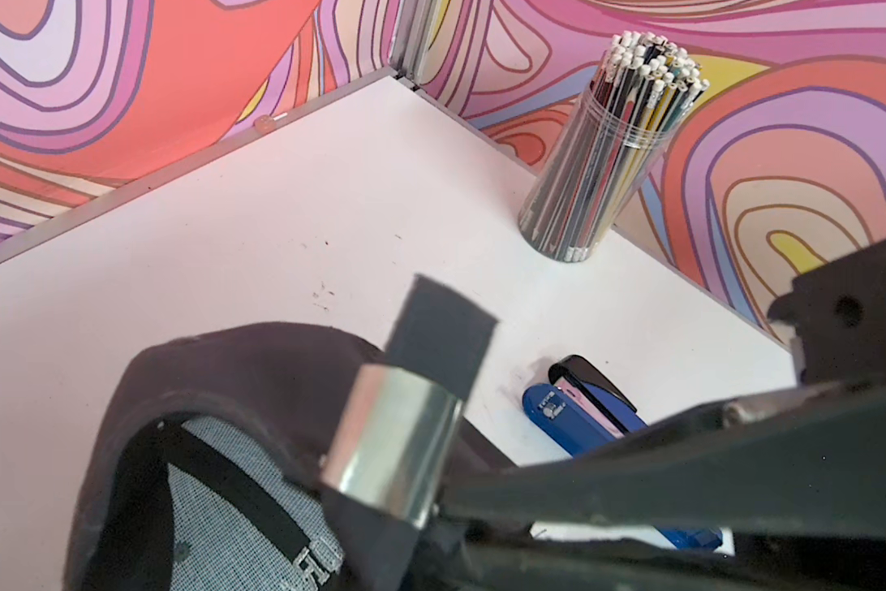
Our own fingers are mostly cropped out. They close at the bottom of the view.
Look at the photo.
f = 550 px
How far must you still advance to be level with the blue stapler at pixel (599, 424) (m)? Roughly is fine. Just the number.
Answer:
0.26
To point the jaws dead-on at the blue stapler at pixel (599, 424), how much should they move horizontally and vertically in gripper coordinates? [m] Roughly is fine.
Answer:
right: 0.17, down: 0.19
